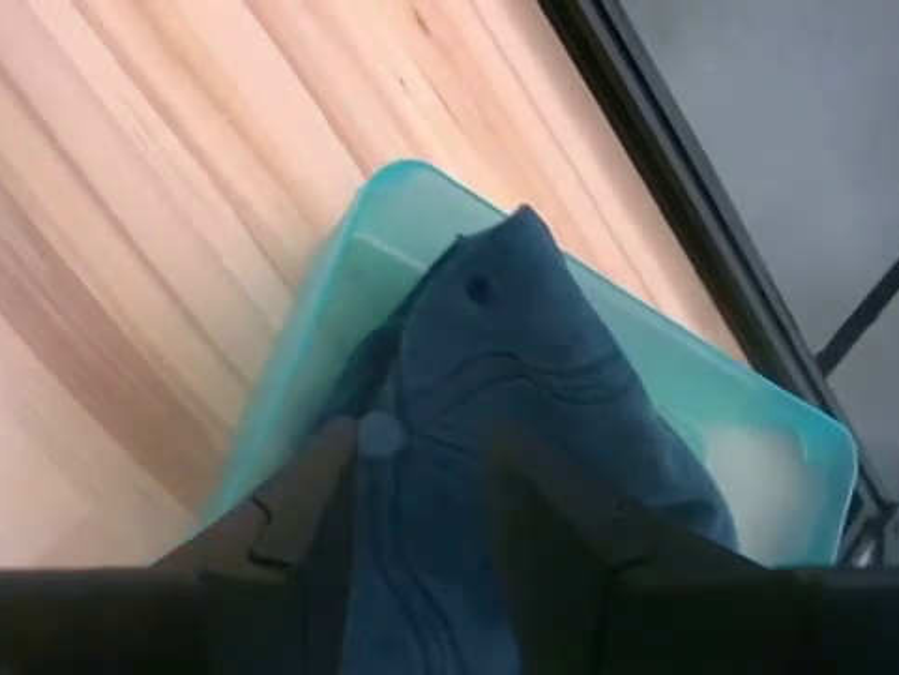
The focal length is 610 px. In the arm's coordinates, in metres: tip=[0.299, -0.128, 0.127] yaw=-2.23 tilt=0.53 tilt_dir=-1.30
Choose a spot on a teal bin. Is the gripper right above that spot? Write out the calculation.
Teal bin: at (774, 449)
Where the gripper would land: (279, 405)
Error right in the image ~ 0.240 m
Error up in the image ~ -0.023 m
Image right, in the arm's axes = (cos(yaw), sin(yaw)) = (cos(-2.23), sin(-2.23)) = (-0.612, -0.790)
Image up, in the arm's axes = (-sin(yaw), cos(yaw)) = (0.790, -0.612)
Move = error right * image right + error up * image up = 0.240 * (-0.612, -0.790) + (-0.023) * (0.790, -0.612) = (-0.165, -0.176) m
Goal = tip + move = (0.299, -0.128) + (-0.165, -0.176) = (0.134, -0.304) m
Length of the move = sqrt((-0.165)**2 + (-0.176)**2) = 0.241 m
Lined up (within 0.02 m)? 0.241 >= 0.02, so no
